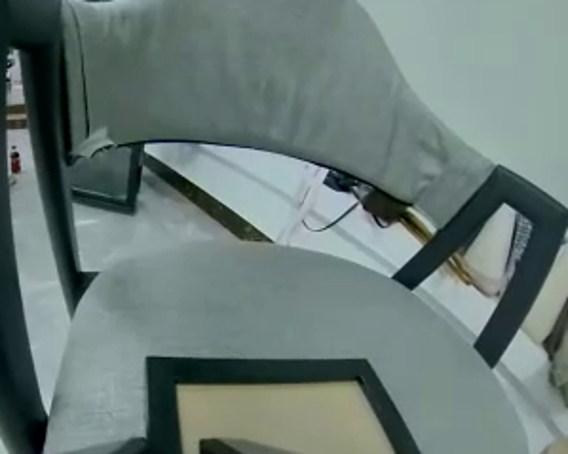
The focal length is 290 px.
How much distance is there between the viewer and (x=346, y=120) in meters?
0.42

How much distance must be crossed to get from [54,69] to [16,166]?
5.399ft

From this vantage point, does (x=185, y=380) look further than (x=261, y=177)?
No

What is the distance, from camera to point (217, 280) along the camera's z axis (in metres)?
0.25

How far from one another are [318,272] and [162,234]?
0.94 m

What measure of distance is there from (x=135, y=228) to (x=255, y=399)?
1.11m

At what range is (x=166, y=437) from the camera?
0.303ft

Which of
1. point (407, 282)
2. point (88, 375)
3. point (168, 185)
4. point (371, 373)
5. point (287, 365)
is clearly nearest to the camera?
point (88, 375)

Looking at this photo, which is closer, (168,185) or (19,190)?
(19,190)

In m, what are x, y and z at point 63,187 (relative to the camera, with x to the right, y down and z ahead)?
(-0.145, -0.036, 0.160)

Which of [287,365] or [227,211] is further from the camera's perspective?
[227,211]

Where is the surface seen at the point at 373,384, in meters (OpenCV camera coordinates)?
(0.065, 0.099, 0.178)

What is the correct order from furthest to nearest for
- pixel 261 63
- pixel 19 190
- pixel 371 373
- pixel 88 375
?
pixel 19 190 → pixel 261 63 → pixel 371 373 → pixel 88 375

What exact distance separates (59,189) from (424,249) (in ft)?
1.48

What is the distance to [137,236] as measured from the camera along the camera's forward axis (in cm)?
103.4

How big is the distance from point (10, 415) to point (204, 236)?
117.5cm

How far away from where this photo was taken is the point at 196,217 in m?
1.36

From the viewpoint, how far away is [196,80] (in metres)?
0.30

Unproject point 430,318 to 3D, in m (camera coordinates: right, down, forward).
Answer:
(0.186, 0.102, 0.352)

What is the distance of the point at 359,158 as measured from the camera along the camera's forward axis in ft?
1.43

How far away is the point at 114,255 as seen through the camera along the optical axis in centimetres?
87.3

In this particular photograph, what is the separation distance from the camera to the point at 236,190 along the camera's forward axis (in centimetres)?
127.1

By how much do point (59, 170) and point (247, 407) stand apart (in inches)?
7.46
